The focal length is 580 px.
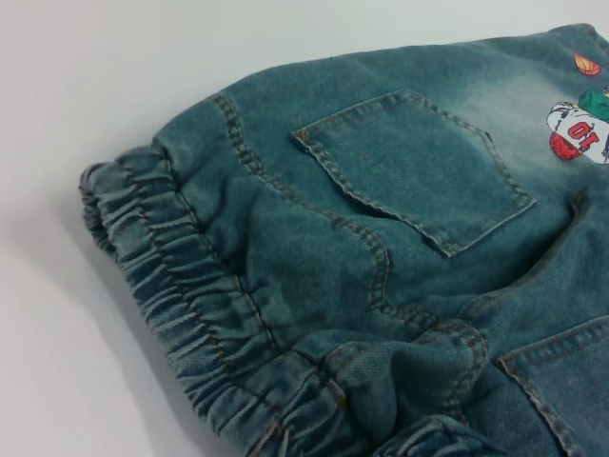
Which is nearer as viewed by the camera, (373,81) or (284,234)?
(284,234)

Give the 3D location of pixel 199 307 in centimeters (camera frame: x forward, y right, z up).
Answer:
(24.2, -4.1, -3.2)

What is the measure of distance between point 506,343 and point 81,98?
0.250 m

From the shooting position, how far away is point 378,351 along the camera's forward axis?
9.56 inches

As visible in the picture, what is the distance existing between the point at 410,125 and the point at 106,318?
0.226 m

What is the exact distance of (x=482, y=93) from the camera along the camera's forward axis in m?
0.426

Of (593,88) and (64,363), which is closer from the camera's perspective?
(64,363)

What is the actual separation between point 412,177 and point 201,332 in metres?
0.169

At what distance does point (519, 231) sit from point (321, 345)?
15.2 cm

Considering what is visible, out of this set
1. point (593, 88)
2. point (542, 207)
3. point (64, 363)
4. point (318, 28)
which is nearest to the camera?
point (64, 363)

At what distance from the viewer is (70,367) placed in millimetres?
222

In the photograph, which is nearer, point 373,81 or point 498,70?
point 373,81

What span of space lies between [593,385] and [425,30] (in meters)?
0.297

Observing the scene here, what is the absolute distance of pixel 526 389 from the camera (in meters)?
0.276

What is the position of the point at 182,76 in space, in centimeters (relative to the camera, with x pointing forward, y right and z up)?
(34.2, -6.8, 9.1)

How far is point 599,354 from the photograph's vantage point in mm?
308

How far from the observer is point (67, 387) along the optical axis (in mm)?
217

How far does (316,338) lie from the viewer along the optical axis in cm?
25.0

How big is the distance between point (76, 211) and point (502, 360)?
0.212 m

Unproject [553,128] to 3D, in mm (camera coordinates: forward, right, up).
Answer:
(431, 188, 77)

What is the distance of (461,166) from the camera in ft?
1.200

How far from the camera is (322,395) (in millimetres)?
227

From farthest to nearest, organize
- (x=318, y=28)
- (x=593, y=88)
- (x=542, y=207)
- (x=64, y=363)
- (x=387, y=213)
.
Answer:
(x=593, y=88) > (x=318, y=28) > (x=542, y=207) > (x=387, y=213) > (x=64, y=363)
